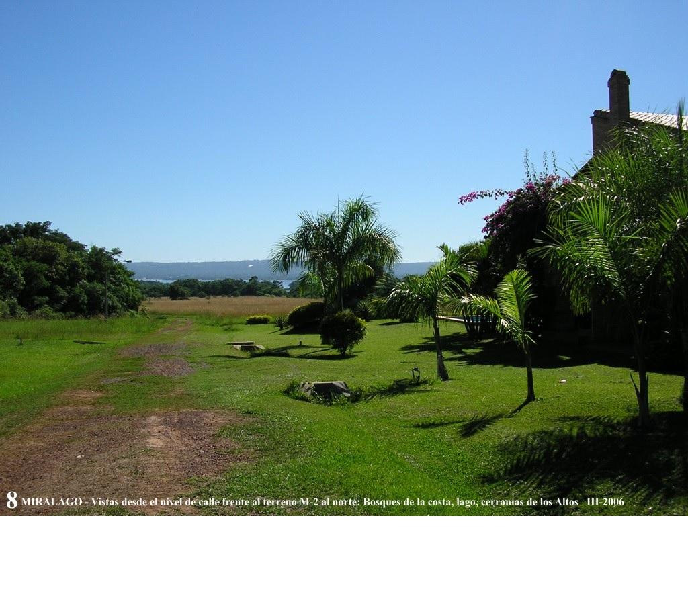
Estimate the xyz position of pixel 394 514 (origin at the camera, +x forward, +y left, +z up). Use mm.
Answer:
(5141, -414, -1715)

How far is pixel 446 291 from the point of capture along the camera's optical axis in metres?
11.0

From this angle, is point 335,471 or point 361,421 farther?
point 361,421

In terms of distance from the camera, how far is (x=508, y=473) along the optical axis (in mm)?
5840

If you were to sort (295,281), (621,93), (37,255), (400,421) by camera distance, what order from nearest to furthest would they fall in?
(400,421), (621,93), (295,281), (37,255)

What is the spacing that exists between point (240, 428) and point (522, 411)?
3572 mm

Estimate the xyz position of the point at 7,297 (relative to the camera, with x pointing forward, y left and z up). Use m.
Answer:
(34.50, 18.44, 0.37)

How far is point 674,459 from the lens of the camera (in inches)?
226

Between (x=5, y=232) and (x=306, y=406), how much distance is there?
45.3m

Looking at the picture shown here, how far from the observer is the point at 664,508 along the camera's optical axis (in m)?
4.98

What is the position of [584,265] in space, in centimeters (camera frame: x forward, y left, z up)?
(653, -250, 40)

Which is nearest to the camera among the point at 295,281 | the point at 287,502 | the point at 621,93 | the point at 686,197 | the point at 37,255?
the point at 287,502

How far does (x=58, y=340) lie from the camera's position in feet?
77.5

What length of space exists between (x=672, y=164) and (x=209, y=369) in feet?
34.0

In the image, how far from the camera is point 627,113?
16.5 m

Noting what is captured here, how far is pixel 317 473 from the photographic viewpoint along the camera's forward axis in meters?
5.79

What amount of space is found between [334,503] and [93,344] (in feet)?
63.3

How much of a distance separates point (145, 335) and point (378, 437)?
2137 cm

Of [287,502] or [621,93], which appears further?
[621,93]

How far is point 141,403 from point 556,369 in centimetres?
761

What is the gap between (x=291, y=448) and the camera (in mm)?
6617

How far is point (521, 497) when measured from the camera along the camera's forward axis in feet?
17.5
